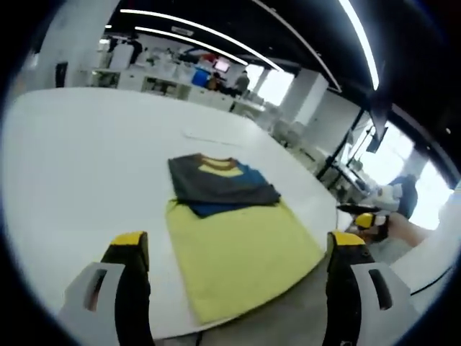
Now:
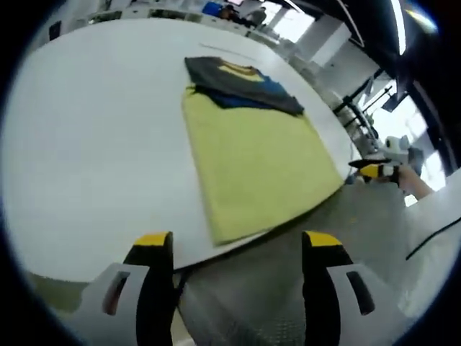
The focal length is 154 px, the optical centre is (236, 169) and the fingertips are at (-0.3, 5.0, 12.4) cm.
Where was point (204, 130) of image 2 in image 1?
[185, 243]
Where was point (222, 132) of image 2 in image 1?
[200, 244]
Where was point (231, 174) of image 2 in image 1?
[210, 277]
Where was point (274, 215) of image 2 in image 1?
[248, 302]
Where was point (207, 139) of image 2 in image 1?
[188, 251]
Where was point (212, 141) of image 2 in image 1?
[193, 253]
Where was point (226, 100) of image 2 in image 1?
[204, 209]
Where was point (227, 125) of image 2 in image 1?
[207, 236]
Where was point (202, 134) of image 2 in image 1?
[184, 247]
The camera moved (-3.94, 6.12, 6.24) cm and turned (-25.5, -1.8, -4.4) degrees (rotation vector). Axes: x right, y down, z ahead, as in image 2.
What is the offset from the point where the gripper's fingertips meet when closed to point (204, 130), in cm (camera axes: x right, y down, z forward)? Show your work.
Same point in image 1: (185, 243)
Lens distortion: too large to triangulate
Depth ≈ 19.8 cm
Right of the camera ≈ -4.3 cm
Down from the camera ≈ -5.3 cm
From the fingertips = (right, down, depth) - fingertips = (-4.3, -5.3, 19.8) - (-0.3, 5.0, 12.4) = (-4.0, -10.3, 7.4) cm
If I closed now, would that point be between the fingertips? no
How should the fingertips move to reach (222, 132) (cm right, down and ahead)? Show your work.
Same point in image 1: (200, 244)
Lens distortion: too large to triangulate
Depth ≈ 21.2 cm
Right of the camera = (x - centre x) * depth / focal length = (222 - 236) * 21.2 / 154 = -1.9 cm
Down from the camera = (y - centre y) * depth / focal length = (132 - 169) * 21.2 / 154 = -5.1 cm
From the fingertips = (right, down, depth) - fingertips = (-1.9, -5.1, 21.2) - (-0.3, 5.0, 12.4) = (-1.6, -10.1, 8.8) cm
If I closed now, would that point be between the fingertips? no
